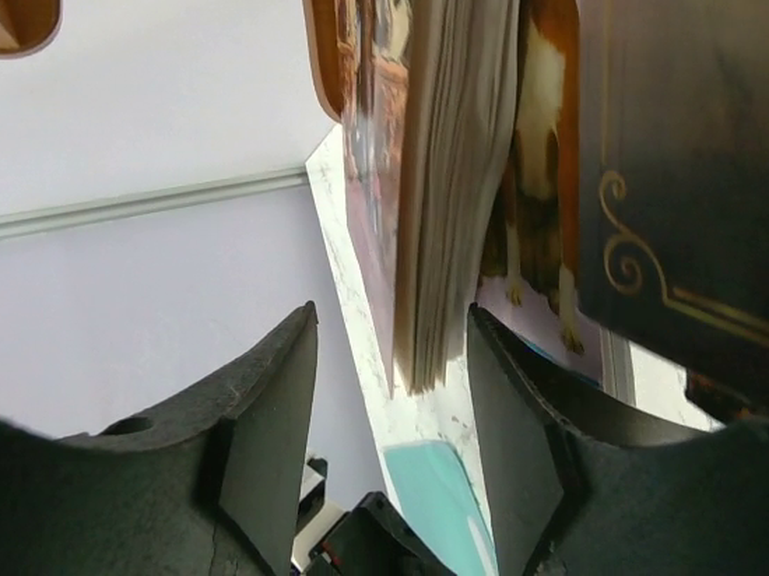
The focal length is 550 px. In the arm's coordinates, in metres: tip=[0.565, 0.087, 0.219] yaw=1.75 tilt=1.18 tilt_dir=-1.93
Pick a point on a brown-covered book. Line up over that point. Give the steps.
Brown-covered book: pixel (716, 3)
Spot straight below the gripper: (391, 318)
Offset right in the picture ≈ 0.077 m
Offset up in the picture ≈ 0.077 m
Picture right, in the arm's axes = (cos(yaw), sin(yaw)) = (cos(1.75), sin(1.75)) = (-0.178, 0.984)
Picture up, in the arm's axes = (-sin(yaw), cos(yaw)) = (-0.984, -0.178)
Move = offset right × picture right + offset up × picture up = 0.077 × (-0.178, 0.984) + 0.077 × (-0.984, -0.178) = (-0.089, 0.062) m
Target = tip + move = (0.565, 0.087) + (-0.089, 0.062) = (0.476, 0.149) m
Distance to move = √((-0.089)² + 0.062²) = 0.108 m
Already lined up (within 0.02 m)? 0.108 ≥ 0.02, so no
